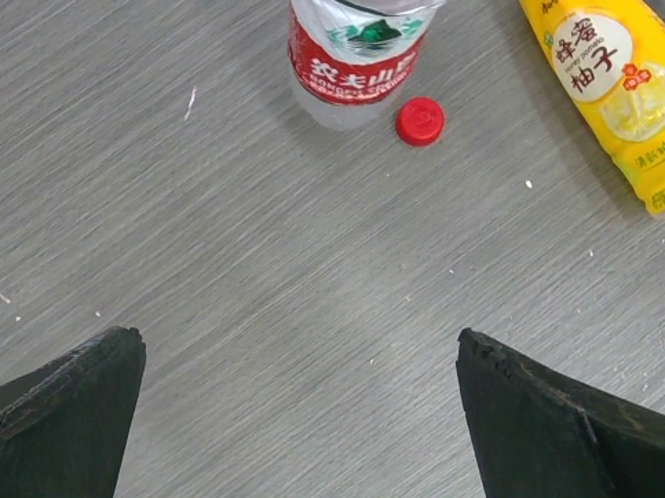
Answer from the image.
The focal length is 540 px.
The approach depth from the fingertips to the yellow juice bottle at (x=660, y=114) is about 7.1 in.
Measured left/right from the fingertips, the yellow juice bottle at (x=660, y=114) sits 8.0 in to the right.
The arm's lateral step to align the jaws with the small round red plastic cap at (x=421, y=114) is 3.1 in to the right.
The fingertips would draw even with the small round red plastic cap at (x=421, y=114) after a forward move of 9.0 in.
